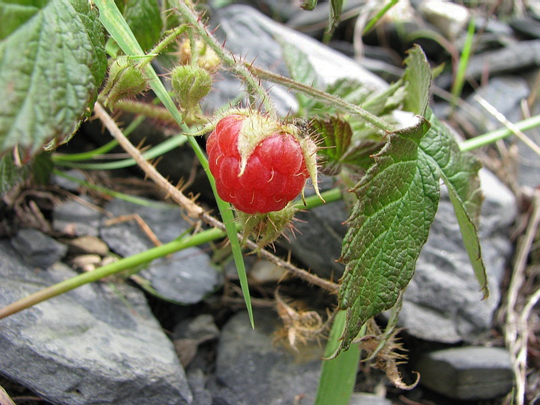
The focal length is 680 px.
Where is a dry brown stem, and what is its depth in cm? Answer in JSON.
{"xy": [197, 208], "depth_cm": 11.3}
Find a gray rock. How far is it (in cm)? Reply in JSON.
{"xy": [269, 56], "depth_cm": 16.6}
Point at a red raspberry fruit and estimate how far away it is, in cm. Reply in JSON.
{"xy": [256, 162], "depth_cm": 8.3}
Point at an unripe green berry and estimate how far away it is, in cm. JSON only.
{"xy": [266, 225], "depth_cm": 9.3}
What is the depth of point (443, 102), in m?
0.209
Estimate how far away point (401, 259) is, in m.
0.093
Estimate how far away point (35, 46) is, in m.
0.077
